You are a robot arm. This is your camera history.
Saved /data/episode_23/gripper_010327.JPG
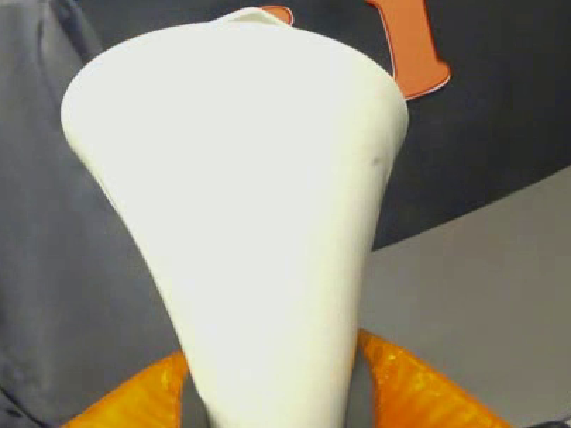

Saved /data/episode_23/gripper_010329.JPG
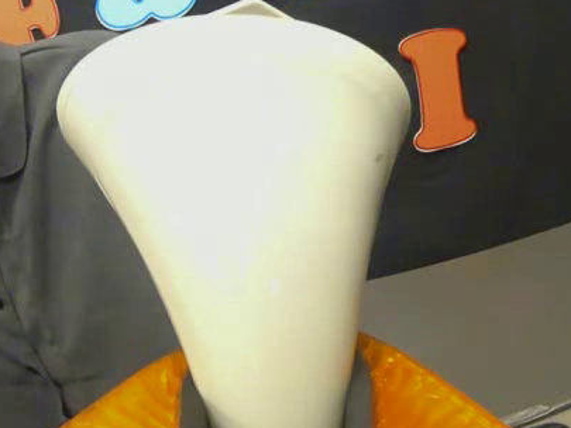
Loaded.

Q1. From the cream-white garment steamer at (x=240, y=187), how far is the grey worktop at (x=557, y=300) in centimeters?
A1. Approx. 49 centimeters

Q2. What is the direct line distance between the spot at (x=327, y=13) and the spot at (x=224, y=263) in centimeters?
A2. Approx. 95 centimeters

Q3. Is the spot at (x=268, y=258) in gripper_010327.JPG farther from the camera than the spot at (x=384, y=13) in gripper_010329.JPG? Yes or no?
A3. No

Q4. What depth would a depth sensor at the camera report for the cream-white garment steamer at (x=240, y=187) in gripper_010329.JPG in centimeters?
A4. Approx. 11 centimeters

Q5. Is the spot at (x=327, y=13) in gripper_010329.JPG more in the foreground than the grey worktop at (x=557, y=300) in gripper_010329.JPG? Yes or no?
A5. No

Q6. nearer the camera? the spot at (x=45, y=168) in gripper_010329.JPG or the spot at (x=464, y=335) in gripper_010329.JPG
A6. The spot at (x=45, y=168) in gripper_010329.JPG

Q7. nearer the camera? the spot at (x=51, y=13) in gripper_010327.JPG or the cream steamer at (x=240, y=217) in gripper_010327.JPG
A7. The cream steamer at (x=240, y=217) in gripper_010327.JPG

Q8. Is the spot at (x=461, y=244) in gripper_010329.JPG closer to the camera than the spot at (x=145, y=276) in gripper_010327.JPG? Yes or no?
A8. No

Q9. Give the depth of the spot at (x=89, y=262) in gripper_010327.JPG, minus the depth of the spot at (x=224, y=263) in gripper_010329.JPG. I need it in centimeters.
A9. 18 centimeters

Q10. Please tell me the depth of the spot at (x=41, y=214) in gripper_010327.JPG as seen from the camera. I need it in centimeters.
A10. Approx. 27 centimeters

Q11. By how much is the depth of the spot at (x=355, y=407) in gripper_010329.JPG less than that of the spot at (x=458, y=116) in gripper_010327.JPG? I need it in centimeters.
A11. 89 centimeters

